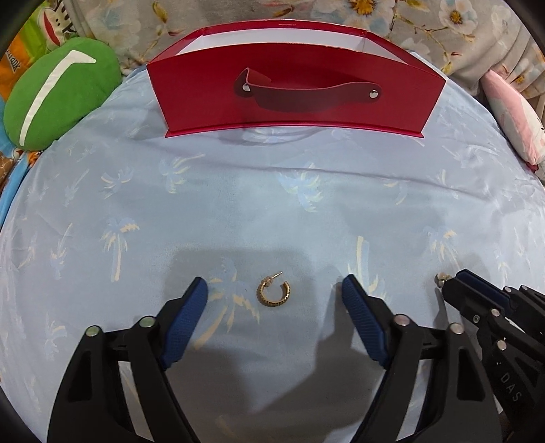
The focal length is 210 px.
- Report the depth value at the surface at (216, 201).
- 15 centimeters
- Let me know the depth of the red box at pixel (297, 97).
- 15 centimeters
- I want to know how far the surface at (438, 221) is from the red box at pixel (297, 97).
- 16 centimeters
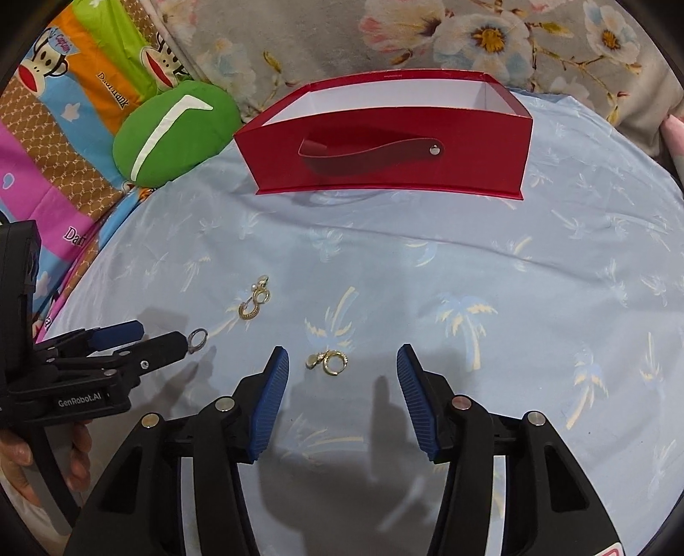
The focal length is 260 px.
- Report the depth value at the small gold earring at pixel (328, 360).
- 16 centimeters
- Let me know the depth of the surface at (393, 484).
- 11 centimeters
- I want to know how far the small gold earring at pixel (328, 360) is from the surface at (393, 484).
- 9 centimeters
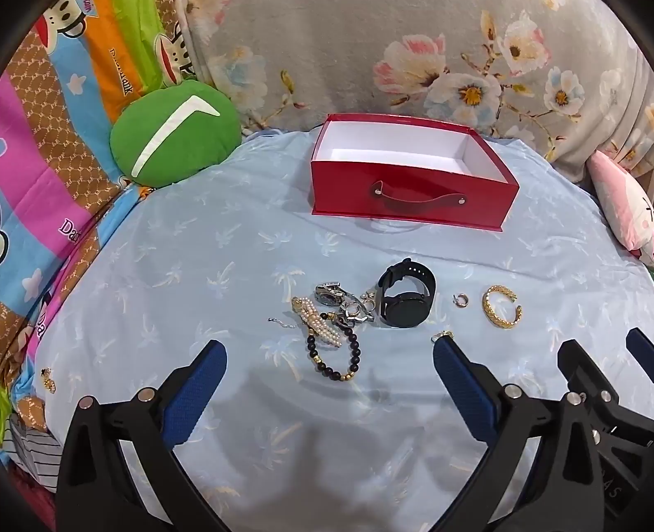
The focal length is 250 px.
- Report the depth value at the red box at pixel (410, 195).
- 34 centimeters
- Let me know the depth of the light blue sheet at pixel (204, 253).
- 34 centimeters
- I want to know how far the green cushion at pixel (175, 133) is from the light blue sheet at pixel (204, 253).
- 38 centimeters
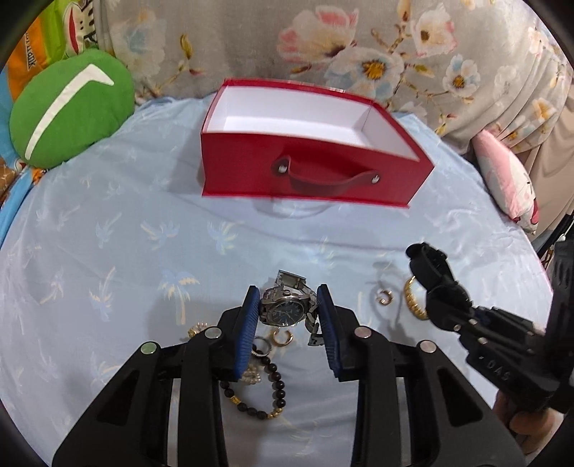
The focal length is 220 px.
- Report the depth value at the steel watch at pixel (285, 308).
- 12 centimeters
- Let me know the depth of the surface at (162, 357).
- 6 centimeters
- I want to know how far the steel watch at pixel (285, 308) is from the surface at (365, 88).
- 62 centimeters
